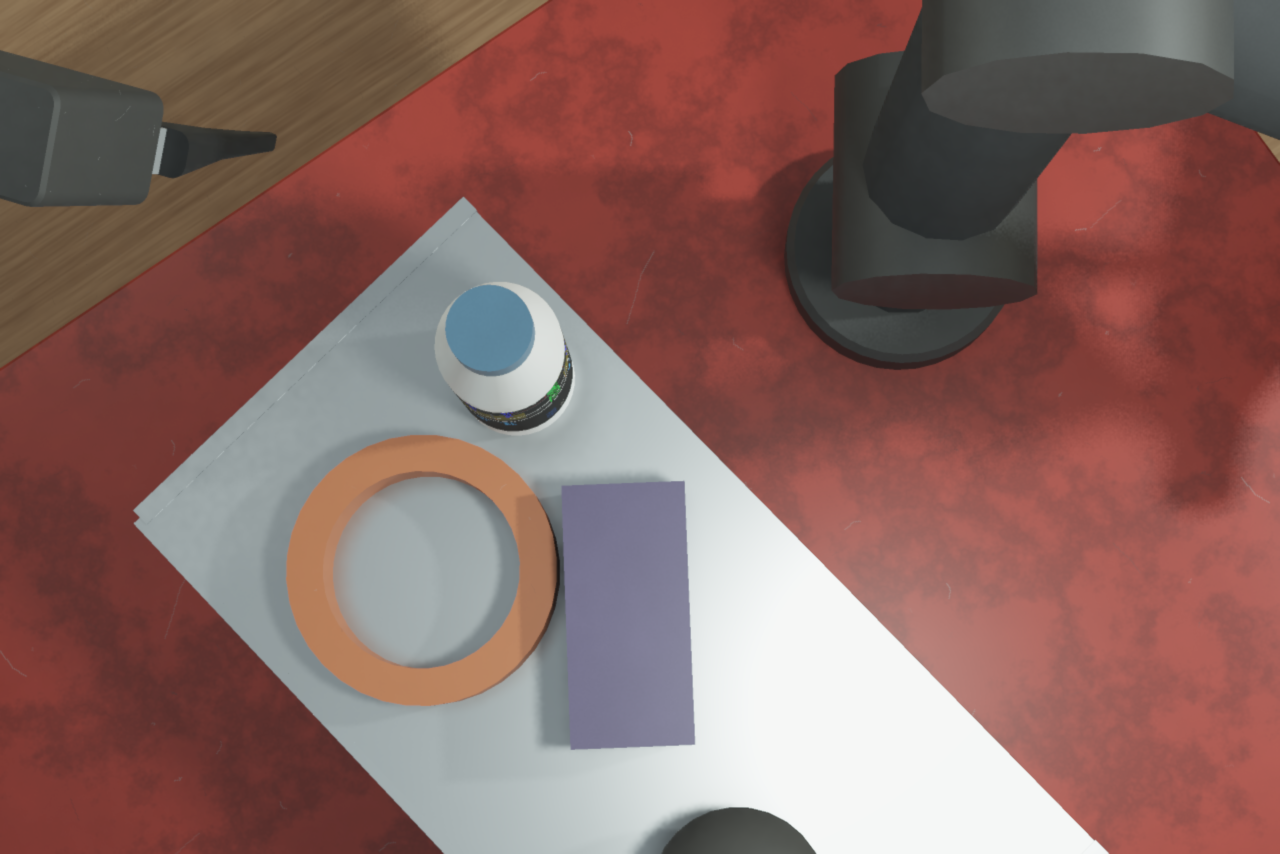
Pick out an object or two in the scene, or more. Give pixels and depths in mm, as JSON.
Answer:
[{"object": "block", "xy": [628, 615], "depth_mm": 820}]

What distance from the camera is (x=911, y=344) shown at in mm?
1149

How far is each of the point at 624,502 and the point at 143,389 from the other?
0.454m

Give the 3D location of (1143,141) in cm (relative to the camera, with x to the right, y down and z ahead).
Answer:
(27.6, -15.7, 119.4)

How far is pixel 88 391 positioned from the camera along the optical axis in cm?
119.0

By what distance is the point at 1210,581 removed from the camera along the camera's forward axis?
1166mm

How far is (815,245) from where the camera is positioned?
1.156 m

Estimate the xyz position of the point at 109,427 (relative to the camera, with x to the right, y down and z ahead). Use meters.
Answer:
(-0.290, 0.000, 1.188)

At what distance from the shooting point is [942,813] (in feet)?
2.774

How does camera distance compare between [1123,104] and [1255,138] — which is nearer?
[1123,104]

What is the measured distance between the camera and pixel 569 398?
86.2 centimetres

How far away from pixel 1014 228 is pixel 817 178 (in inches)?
8.20

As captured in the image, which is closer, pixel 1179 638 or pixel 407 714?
pixel 407 714

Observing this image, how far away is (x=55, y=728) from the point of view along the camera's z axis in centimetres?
116.9

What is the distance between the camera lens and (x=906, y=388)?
1181mm

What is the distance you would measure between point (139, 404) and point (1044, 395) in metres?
0.493

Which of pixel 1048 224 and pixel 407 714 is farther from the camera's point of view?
pixel 1048 224
